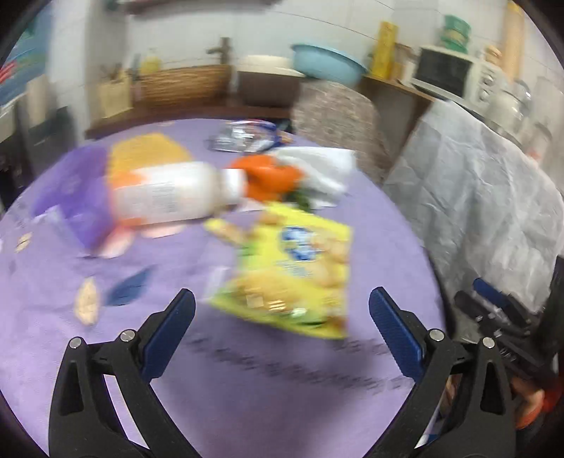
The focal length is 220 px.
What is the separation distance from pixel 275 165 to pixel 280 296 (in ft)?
0.489

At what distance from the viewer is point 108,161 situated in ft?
0.660

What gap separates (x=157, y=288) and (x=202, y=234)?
2.94 inches

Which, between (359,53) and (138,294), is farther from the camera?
(359,53)

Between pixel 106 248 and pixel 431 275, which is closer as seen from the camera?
pixel 106 248

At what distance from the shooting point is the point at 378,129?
84.9 cm

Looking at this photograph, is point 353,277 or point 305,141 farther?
point 305,141

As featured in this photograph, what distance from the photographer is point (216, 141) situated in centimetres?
33.5

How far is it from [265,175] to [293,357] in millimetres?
183

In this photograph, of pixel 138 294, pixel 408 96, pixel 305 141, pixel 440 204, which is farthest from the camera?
pixel 408 96

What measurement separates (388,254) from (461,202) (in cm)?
54.8

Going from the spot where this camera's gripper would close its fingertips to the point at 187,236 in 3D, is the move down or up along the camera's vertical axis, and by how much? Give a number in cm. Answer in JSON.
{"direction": "up", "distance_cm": 2.7}

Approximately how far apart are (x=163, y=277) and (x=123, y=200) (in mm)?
86

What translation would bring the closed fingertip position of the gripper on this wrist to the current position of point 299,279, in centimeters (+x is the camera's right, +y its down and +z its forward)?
(1.4, 0.6, 4.1)

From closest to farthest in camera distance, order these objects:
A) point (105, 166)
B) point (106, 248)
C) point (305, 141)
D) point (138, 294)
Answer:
1. point (138, 294)
2. point (106, 248)
3. point (105, 166)
4. point (305, 141)

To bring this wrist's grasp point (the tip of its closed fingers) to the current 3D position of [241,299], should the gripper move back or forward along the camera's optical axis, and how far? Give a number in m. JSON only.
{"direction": "forward", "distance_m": 0.022}

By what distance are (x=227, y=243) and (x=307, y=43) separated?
849mm

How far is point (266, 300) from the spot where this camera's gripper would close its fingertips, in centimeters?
2.8

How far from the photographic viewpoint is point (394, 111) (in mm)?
976

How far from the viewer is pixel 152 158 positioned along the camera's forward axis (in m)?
0.222

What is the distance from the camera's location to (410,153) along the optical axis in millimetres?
693

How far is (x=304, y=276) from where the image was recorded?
0.581 ft

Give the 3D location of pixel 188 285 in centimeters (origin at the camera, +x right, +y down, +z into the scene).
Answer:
(-8.0, 4.8, 16.9)

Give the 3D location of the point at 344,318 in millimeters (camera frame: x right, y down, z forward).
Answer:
(53, 75, 166)

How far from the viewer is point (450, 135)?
51.7 cm

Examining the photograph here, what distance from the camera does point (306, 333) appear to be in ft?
0.506

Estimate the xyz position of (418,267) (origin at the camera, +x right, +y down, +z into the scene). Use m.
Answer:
(0.163, 0.046, 0.219)
